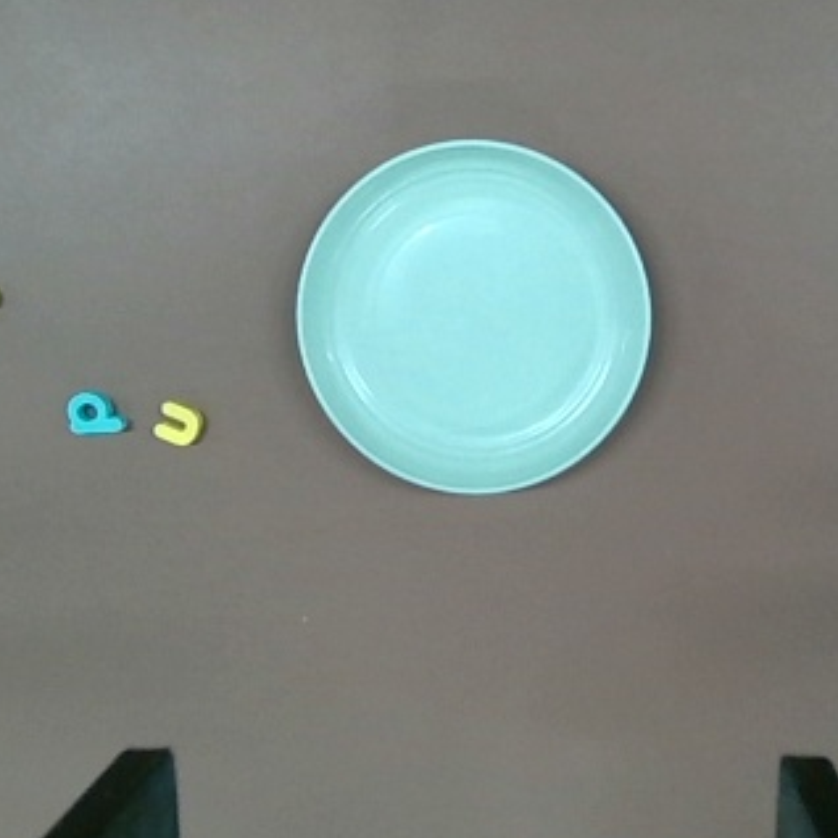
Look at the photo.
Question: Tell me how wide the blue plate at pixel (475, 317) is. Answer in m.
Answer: 0.197 m

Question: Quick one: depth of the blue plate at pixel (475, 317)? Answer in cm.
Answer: 59.0 cm

